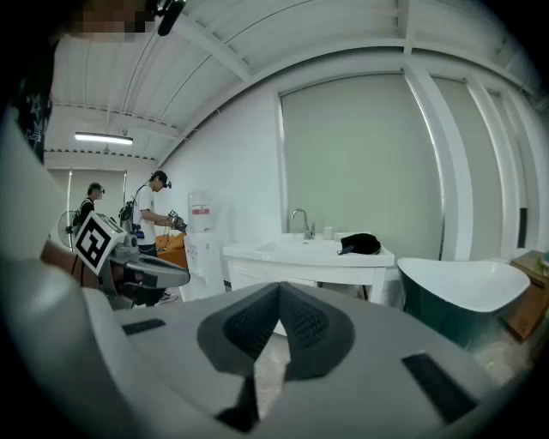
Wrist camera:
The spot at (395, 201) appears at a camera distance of 2.9 feet.
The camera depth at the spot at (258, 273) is 2.6 feet.
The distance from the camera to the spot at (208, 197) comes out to 4.6 feet.
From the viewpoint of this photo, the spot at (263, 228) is 4.3 feet away.
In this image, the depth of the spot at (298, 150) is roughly 4.2 feet.
